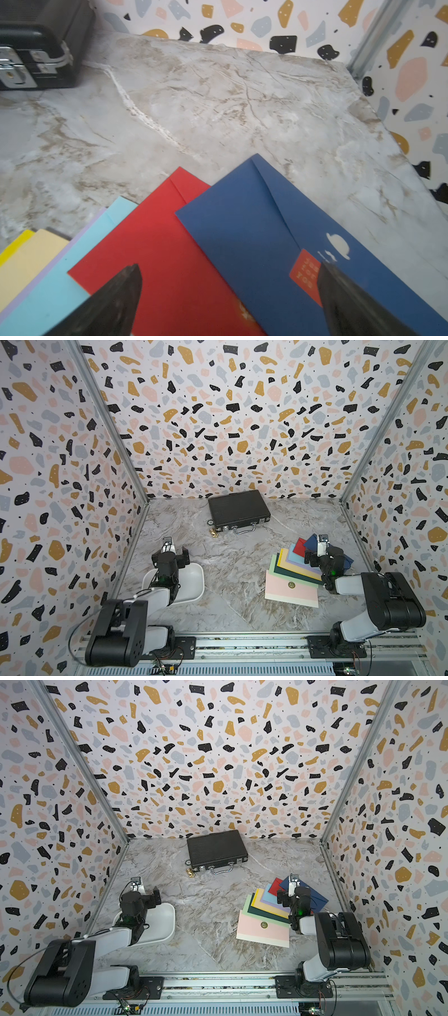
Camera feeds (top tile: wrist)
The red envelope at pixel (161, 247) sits 7.6 cm from the gripper's fingertips.
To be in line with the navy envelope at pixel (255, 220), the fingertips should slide 2.2 cm right.
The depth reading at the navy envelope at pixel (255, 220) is 17.1 cm.
